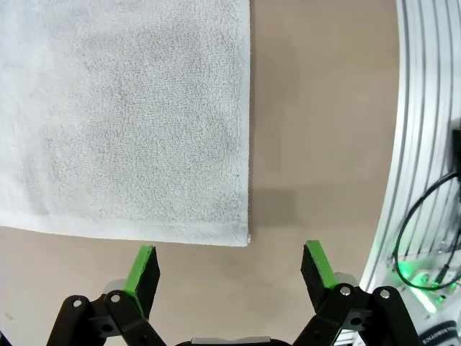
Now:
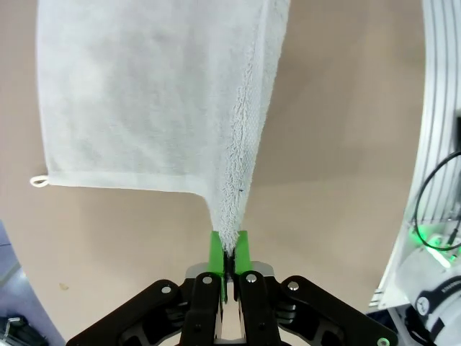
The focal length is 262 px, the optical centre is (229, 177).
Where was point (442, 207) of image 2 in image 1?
[432, 237]
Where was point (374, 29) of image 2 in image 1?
[304, 10]
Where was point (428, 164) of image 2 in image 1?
[414, 190]
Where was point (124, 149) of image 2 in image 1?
[14, 195]
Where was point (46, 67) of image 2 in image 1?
out of view
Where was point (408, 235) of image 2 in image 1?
[388, 274]
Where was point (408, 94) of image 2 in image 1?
[369, 109]
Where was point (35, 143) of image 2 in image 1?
out of view
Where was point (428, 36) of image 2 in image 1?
[413, 26]
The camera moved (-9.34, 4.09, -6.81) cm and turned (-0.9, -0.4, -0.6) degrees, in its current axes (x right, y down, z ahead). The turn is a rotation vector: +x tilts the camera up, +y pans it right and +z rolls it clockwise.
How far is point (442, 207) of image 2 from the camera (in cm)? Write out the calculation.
Same point in image 1: (432, 237)
Lens distortion: too large to triangulate
Depth ≈ 41.0 cm
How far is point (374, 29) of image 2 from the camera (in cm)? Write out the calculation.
Same point in image 1: (304, 10)
Lens distortion: too large to triangulate
Depth ≈ 19.8 cm
